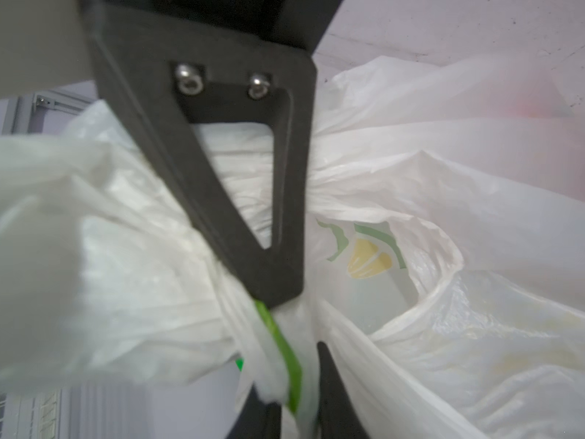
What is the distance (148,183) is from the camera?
0.07 meters

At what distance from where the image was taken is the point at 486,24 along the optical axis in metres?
0.27

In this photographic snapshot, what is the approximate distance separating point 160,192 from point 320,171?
0.05 m

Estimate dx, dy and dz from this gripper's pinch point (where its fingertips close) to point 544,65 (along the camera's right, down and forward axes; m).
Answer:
(0.241, -0.188, 0.134)

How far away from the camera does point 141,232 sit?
64 mm

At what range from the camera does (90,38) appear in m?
0.06

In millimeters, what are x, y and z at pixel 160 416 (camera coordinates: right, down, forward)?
(-215, 301, 413)

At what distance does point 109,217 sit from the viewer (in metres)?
0.06

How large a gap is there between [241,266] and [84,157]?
0.04 meters

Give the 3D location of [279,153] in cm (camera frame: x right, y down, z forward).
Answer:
(-0.4, -1.9, 7.8)

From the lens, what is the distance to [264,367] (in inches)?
2.68

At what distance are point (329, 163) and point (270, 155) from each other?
24 mm

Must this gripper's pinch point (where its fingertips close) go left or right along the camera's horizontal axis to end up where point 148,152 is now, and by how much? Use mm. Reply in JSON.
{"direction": "left", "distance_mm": 36}

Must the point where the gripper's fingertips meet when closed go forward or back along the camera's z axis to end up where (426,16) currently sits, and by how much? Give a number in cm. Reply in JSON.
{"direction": "forward", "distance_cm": 21.9}

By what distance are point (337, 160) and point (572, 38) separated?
30.1 centimetres

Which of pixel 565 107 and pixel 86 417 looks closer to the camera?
pixel 565 107

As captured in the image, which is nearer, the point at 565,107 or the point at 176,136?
the point at 176,136

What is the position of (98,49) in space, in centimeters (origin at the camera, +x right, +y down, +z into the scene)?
(-4.3, -3.5, 5.6)

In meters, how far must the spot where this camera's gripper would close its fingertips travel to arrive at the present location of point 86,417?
0.46

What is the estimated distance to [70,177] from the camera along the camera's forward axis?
5.9 centimetres

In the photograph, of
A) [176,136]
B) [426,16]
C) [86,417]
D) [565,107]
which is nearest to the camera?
[176,136]

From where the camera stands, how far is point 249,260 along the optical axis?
0.07 meters

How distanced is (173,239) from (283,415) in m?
0.06

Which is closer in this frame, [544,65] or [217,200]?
[217,200]

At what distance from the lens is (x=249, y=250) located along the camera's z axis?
68 mm

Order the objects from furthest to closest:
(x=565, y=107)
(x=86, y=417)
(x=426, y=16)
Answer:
(x=86, y=417) > (x=426, y=16) > (x=565, y=107)
